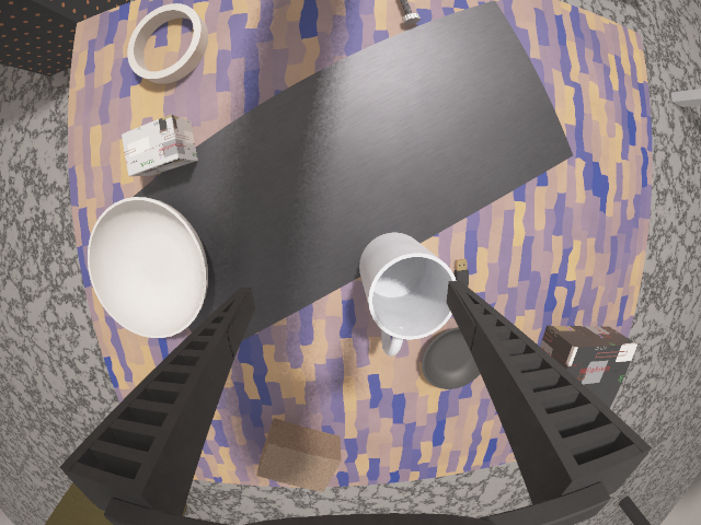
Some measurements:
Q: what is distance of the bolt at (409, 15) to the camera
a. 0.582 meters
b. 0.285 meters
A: b
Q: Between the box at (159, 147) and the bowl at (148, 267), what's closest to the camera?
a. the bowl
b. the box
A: b
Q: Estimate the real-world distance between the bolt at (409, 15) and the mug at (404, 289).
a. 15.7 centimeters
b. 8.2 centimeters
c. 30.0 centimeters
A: c
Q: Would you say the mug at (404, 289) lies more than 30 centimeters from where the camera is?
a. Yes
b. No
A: a
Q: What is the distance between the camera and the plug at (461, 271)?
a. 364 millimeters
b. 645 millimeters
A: a
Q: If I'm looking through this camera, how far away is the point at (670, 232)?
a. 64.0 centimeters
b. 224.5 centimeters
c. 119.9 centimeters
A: c
